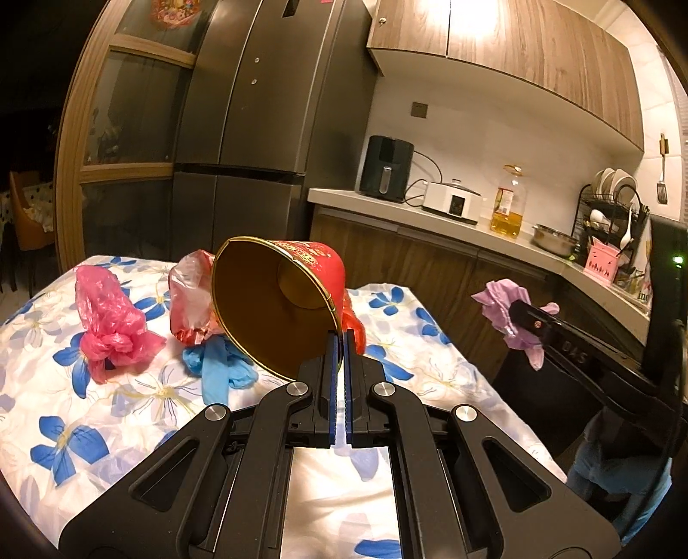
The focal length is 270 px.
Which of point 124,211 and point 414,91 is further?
point 414,91

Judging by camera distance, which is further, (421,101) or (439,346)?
(421,101)

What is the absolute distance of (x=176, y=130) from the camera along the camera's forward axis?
1021 millimetres

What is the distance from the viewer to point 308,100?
2.352ft

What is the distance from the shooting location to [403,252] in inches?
35.21

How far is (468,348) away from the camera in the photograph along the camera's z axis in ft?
2.965

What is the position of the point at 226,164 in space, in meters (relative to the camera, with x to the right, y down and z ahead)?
(-0.443, -0.420, 0.880)

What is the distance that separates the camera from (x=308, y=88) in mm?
702

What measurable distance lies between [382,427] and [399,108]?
154.0cm

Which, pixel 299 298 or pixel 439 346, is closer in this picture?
pixel 299 298

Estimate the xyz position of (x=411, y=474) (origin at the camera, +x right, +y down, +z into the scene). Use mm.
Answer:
(16, 47, 46)

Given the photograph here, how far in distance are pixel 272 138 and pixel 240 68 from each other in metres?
0.397

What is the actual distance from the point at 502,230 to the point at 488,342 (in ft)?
1.730

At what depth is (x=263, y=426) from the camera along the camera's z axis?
6.2 centimetres

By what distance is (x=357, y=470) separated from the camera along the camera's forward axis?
172 millimetres

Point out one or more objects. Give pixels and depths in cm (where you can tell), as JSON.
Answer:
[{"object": "blue glove", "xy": [219, 365], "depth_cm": 22.9}, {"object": "flowered table", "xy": [86, 429]}, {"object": "clear-red wrapper", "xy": [191, 301]}, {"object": "tall grey fridge", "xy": [257, 129], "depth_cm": 79.9}, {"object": "red paper cup", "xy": [274, 297], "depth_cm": 17.3}, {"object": "pink bag", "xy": [109, 322]}]

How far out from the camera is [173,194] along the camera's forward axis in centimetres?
102.9
